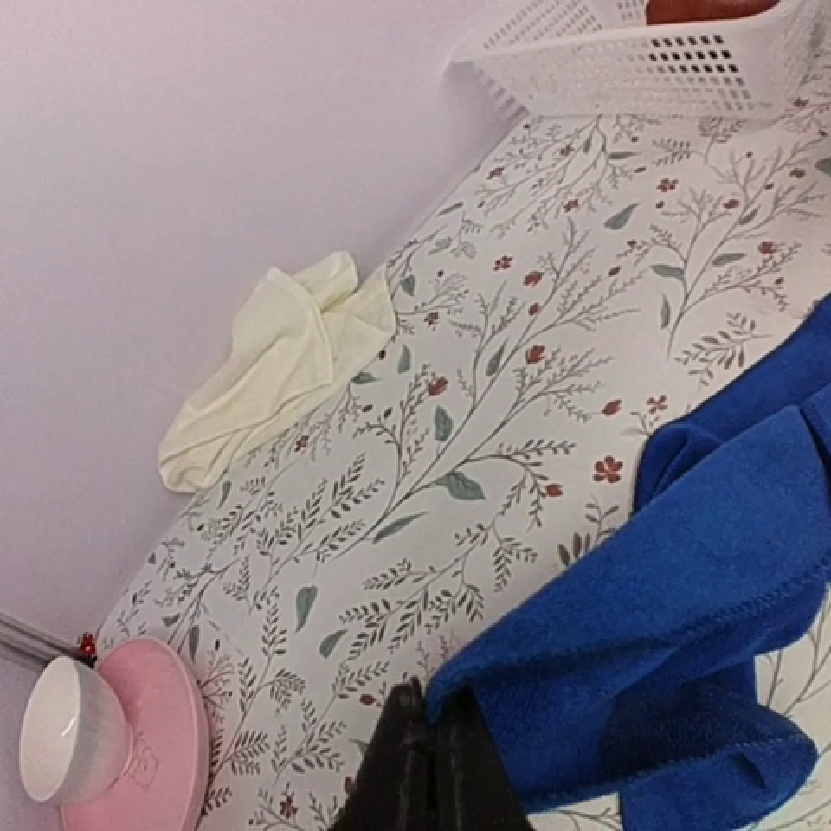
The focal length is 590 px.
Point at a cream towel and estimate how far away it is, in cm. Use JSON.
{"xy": [309, 328], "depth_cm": 49.0}
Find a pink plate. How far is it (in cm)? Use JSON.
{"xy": [154, 795], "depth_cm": 32.9}
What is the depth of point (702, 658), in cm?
18.7
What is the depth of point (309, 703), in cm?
31.9
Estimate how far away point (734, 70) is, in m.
0.332
